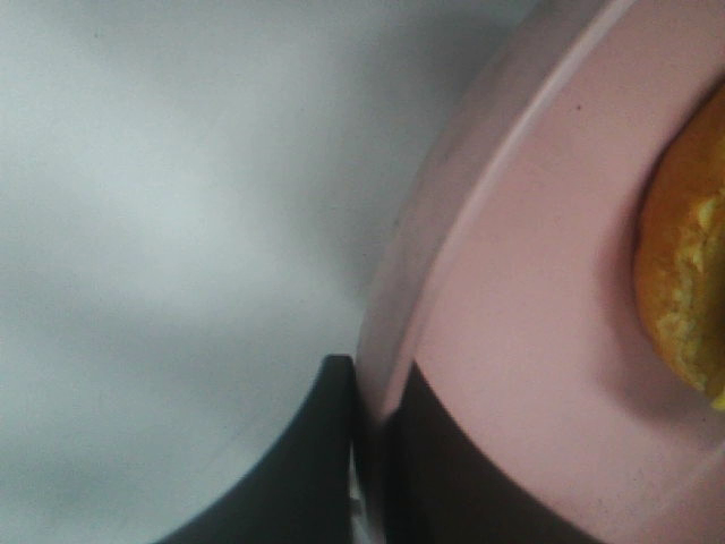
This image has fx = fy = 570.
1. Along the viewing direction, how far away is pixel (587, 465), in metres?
Approximately 0.173 m.
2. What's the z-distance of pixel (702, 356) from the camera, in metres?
I'd estimate 0.156 m.
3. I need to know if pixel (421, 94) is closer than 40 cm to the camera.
yes
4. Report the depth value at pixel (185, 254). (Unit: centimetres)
It's about 19.3 cm away.
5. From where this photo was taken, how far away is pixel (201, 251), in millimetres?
Maybe 195 mm.
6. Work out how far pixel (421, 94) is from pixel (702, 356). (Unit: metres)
Somewhere around 0.130 m.
